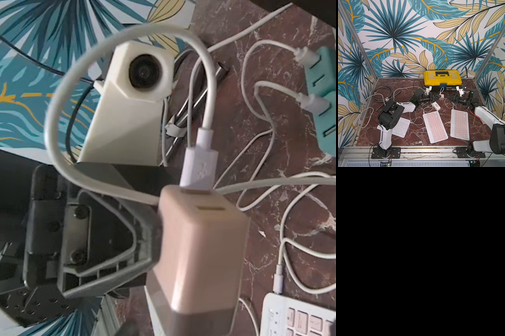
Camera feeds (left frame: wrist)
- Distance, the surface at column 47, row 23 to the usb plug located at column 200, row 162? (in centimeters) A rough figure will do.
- Best guess: 73 cm.
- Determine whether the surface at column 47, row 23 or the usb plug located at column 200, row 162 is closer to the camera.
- It's the usb plug located at column 200, row 162.
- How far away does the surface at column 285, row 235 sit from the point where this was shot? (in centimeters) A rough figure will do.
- Around 34 cm.
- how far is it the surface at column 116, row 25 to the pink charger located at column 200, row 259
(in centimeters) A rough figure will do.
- About 79 cm, straight-line.
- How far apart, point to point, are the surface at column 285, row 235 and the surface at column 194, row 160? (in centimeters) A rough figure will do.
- About 23 cm.
